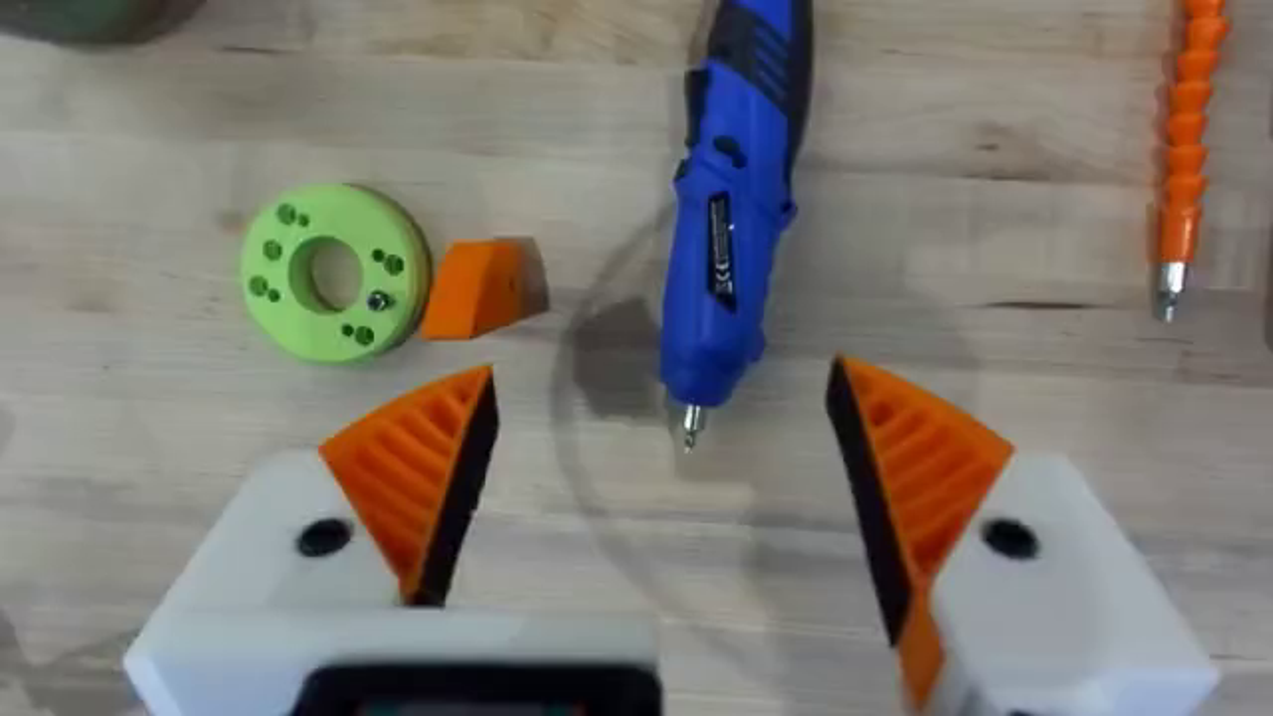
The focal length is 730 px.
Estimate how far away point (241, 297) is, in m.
0.377
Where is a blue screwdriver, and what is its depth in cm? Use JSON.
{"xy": [748, 86], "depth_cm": 31.3}
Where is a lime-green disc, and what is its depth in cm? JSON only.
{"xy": [333, 211], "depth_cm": 34.9}
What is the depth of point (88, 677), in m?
0.412
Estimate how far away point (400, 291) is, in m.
0.351
